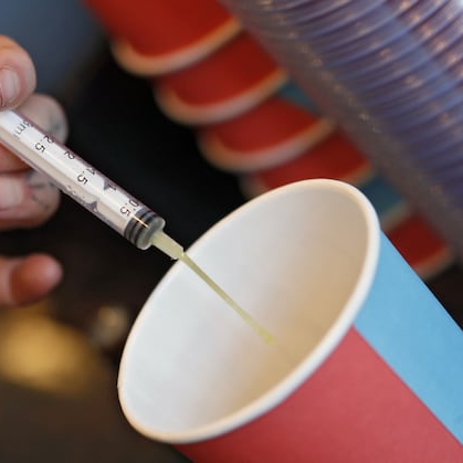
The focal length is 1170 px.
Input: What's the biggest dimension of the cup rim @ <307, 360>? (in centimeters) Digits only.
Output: 8.6
